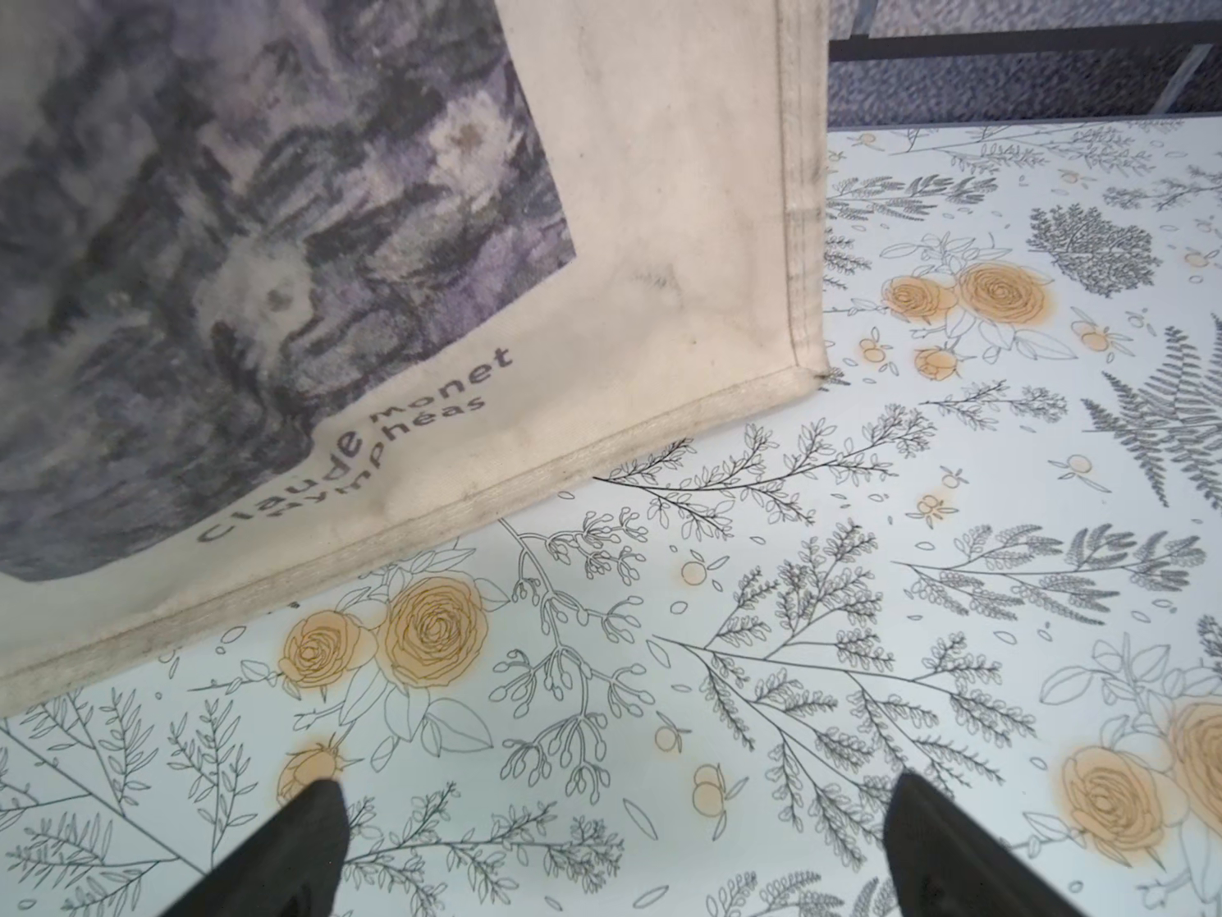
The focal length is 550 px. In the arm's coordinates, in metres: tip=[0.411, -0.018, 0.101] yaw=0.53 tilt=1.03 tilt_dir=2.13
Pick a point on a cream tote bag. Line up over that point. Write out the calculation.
Cream tote bag: at (238, 300)
Where the gripper would land: (622, 829)
Error right in the picture ≈ -0.076 m
Error up in the picture ≈ 0.085 m
Picture right, in the arm's axes = (cos(yaw), sin(yaw)) = (cos(0.53), sin(0.53)) = (0.863, 0.506)
Picture up, in the arm's axes = (-sin(yaw), cos(yaw)) = (-0.506, 0.863)
Move = error right · picture right + error up · picture up = -0.076 · (0.863, 0.506) + 0.085 · (-0.506, 0.863) = (-0.109, 0.035) m
Goal = tip + move = (0.411, -0.018) + (-0.109, 0.035) = (0.302, 0.017) m
Length of the move = √((-0.109)² + 0.035²) = 0.114 m
Lined up before the move (within 0.02 m)? 0.114 ≥ 0.02, so no
